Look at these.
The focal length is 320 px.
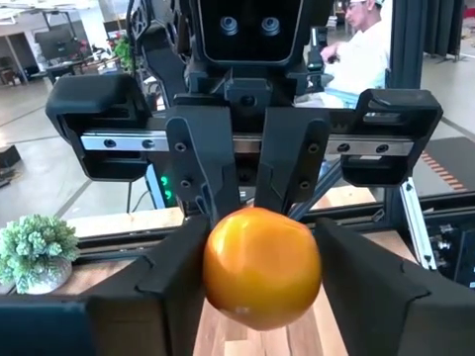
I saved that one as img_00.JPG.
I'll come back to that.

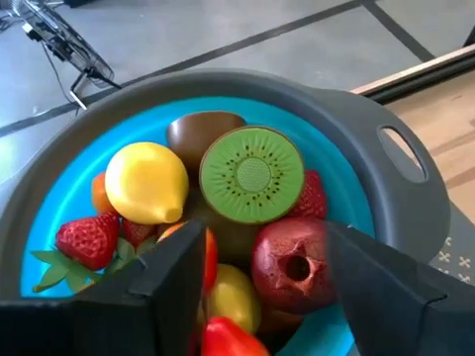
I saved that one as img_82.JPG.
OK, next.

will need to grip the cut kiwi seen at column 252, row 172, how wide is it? Approx. 0.051 meters.
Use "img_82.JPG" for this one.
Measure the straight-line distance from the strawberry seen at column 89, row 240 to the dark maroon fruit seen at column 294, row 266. Approx. 0.104 meters.
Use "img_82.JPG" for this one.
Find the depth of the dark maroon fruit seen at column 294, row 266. Approx. 0.141 meters.
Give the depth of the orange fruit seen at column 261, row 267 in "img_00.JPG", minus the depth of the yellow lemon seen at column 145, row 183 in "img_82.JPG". -0.078 meters.
